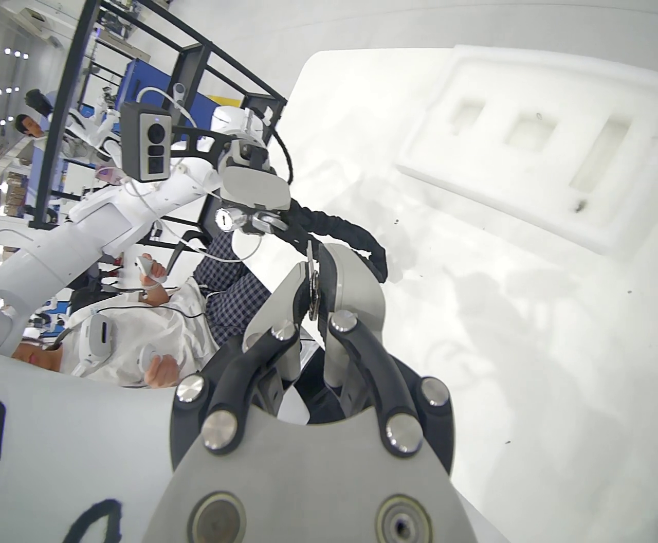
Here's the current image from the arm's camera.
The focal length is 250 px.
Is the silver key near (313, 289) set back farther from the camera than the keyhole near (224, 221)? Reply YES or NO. NO
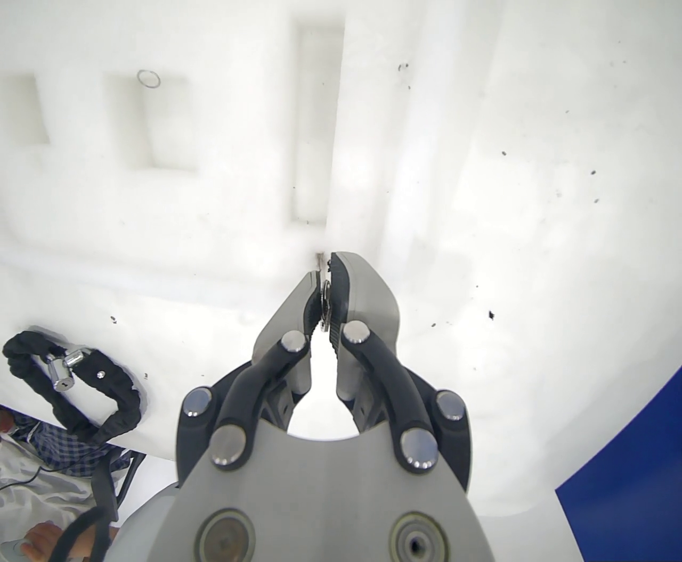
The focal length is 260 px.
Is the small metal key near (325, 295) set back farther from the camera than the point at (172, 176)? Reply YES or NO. NO
